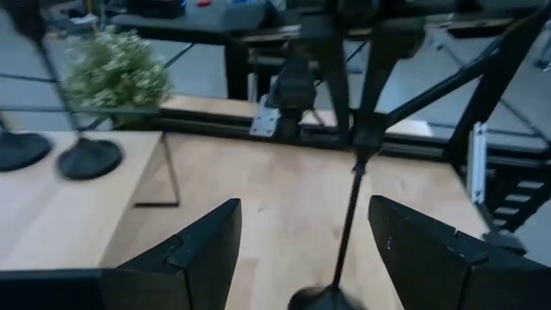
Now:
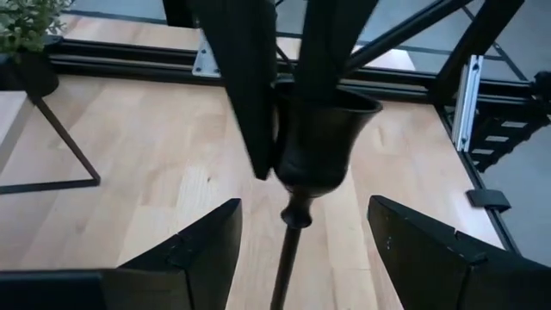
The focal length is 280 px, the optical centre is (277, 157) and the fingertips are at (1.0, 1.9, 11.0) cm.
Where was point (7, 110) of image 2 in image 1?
[147, 146]
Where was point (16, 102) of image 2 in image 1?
[153, 141]
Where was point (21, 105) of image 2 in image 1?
[156, 143]
